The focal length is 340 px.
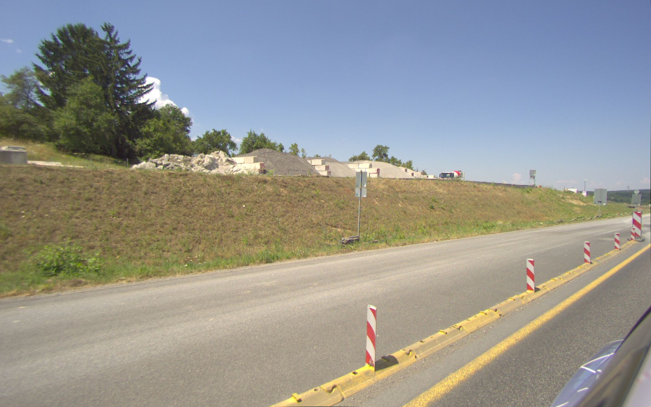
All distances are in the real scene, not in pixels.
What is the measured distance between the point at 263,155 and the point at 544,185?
41.7m

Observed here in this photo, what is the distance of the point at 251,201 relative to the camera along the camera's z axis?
14030 mm

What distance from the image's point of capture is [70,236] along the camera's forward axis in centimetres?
906

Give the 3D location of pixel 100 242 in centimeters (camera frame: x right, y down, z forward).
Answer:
(-600, 112, 914)

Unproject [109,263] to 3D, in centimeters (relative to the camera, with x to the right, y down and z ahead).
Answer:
(-518, 150, 823)

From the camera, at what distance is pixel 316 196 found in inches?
655

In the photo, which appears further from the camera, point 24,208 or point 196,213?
point 196,213

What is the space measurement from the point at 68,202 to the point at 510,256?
12.9 metres

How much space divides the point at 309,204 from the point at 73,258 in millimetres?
9448

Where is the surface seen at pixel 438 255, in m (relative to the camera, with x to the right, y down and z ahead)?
(3.28, 1.51, 9.42)

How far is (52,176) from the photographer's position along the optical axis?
34.8 feet

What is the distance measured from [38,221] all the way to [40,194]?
52.1 inches

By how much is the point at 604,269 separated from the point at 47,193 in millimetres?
14808

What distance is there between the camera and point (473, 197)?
28.2 metres

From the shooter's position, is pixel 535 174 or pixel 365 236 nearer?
pixel 365 236

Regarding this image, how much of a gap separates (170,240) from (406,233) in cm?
1071

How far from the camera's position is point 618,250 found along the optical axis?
10.1 metres

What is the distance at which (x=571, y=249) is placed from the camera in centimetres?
1066

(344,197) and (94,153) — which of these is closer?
(344,197)

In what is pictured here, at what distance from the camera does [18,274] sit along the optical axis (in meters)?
6.84

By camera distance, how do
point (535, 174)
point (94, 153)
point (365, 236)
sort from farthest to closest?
point (94, 153) > point (535, 174) > point (365, 236)

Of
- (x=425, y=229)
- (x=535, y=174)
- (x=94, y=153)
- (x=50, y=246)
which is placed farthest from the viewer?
(x=94, y=153)

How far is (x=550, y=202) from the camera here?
39799mm
